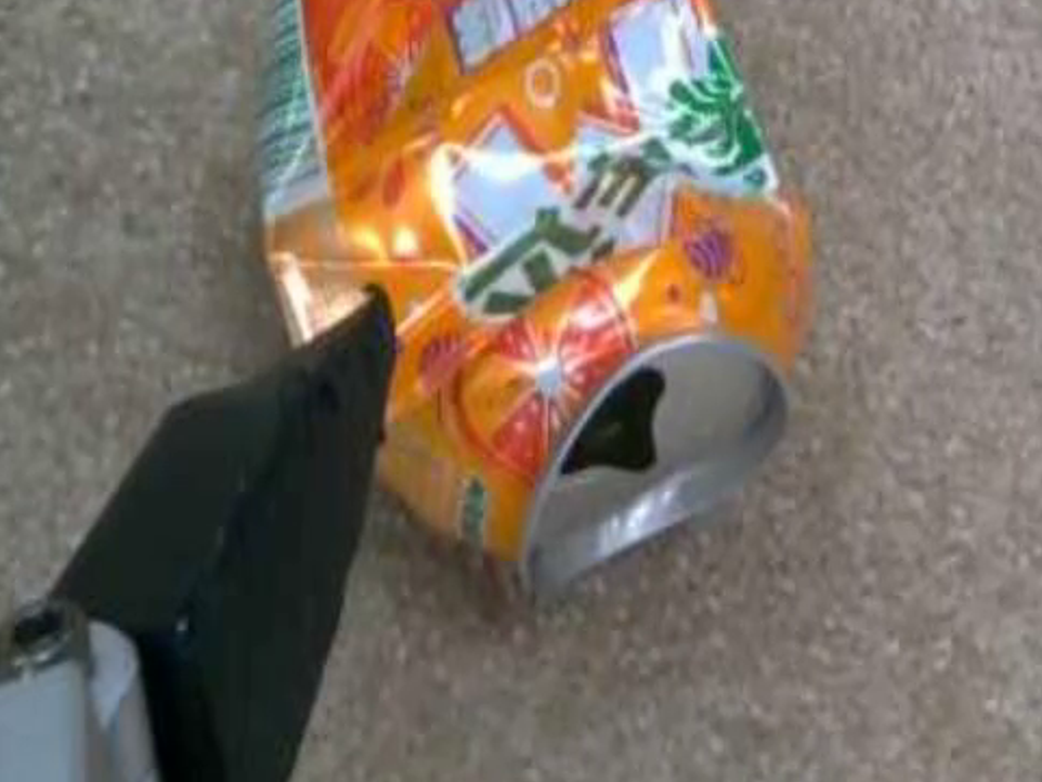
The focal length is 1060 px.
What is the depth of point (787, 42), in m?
0.238
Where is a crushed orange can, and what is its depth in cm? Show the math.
Pixel: (531, 176)
Edges: (274, 278), (743, 79)
Apparent size = sqrt((743 - 274)**2 + (278 - 79)**2) = 509 px
Real size ~ 8.5 cm
Distance = focal length * real size / apparent size = 1060 * 8.5 / 509 = 17.7 cm
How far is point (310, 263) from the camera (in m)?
0.169
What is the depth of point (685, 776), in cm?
19.4
